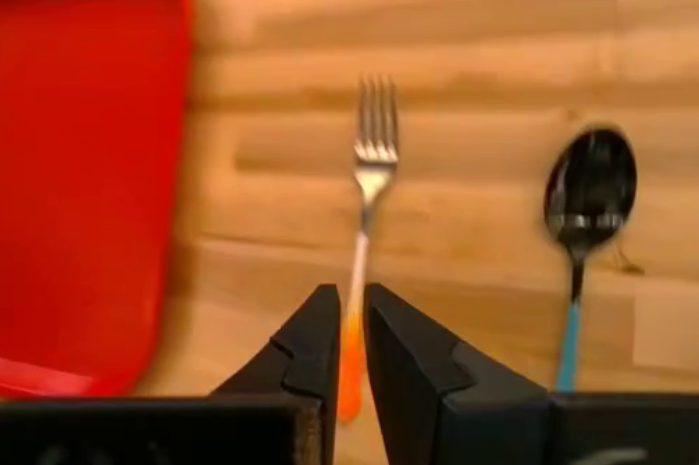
**Question:** If a level laser beam moves downward across the image from its top, which of the blue handle at [573, 322] or the fork at [378, 117] does it cross first?
**Answer:** the fork

**Question:** After a pan to centre the spoon at [591, 183] that goes twice as far as needed, on which side of centre does the spoon at [591, 183] end up, right or left?
**Answer:** left

**Question:** Hooking the spoon at [591, 183] and towing it rightward across the picture would take it which way, toward the centre or away from the centre?
**Answer:** away from the centre

**Question:** Turn the photo upside down with a half-turn. Is the fork at [378, 117] then to the left or right of the blue handle at [573, 322]?
**Answer:** right

**Question:** To approach the blue handle at [573, 322] from the side away from the fork at [378, 117], do I come in from the left or right, in the camera view?
**Answer:** right

**Question:** Suppose the gripper picks items starting from the bottom of the frame and working up. Which of the spoon at [591, 183] or the blue handle at [573, 322] does it pick second?
**Answer:** the spoon

